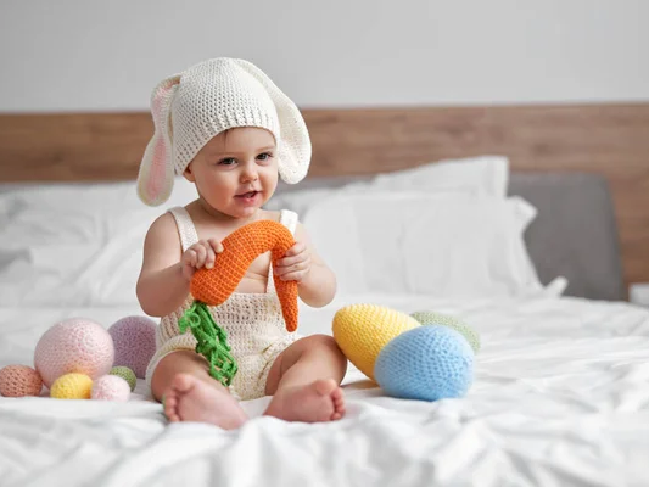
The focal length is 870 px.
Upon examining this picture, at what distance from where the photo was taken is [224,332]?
1.21m

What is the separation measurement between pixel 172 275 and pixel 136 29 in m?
1.83

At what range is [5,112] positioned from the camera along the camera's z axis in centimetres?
282

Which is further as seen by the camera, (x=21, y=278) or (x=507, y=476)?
(x=21, y=278)

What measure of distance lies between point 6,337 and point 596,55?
2221mm

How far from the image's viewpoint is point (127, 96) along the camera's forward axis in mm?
2861

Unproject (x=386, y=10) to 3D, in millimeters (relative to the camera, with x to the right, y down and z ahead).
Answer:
(213, -800, 2981)

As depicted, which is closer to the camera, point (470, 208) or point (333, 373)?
point (333, 373)

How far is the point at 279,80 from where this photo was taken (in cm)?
292

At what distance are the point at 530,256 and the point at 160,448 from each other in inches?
85.5

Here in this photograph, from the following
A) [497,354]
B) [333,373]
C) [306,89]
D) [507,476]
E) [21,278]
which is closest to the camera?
[507,476]

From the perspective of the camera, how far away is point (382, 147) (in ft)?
9.81

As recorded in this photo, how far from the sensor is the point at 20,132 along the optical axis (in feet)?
9.28

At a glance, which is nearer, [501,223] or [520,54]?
[501,223]

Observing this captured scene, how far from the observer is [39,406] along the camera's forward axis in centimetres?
107

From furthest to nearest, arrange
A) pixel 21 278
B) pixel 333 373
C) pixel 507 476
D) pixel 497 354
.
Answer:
pixel 21 278 → pixel 497 354 → pixel 333 373 → pixel 507 476

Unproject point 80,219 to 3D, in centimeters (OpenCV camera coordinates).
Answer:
(-69, -7, 245)

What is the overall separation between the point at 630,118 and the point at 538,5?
52 cm

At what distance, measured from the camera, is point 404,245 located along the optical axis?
252 cm

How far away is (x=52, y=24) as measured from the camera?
2812 millimetres

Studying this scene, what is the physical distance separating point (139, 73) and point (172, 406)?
2032mm

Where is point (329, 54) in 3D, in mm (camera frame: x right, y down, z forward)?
(17, -643, 2949)

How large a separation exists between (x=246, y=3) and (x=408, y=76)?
1.98ft
